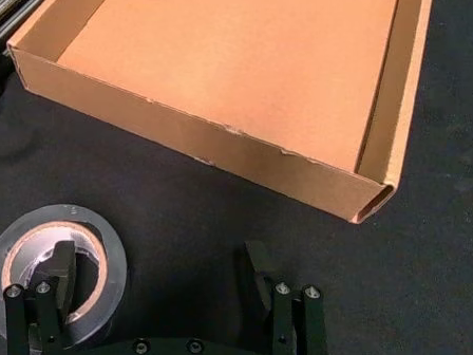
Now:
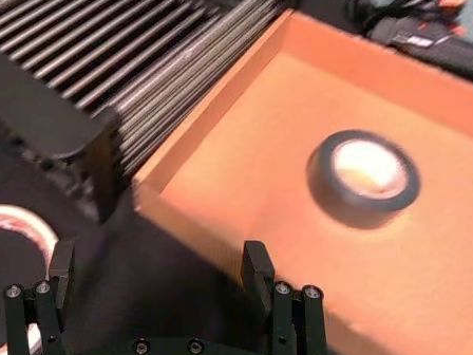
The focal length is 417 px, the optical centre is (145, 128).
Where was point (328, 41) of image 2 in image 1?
out of view
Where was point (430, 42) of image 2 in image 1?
out of view
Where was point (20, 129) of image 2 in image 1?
out of view
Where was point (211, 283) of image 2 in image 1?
[106, 140]
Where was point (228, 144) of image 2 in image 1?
[116, 17]
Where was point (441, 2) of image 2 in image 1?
out of view
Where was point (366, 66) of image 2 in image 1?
out of view
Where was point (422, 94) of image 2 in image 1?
out of view
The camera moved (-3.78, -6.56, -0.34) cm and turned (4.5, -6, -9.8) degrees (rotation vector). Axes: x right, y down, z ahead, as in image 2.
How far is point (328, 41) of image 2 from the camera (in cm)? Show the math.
In image 1: out of view, so can't triangulate
Estimated depth ≈ 32.7 cm
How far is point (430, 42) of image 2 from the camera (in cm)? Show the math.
In image 1: out of view, so can't triangulate
Estimated depth ≈ 32.9 cm
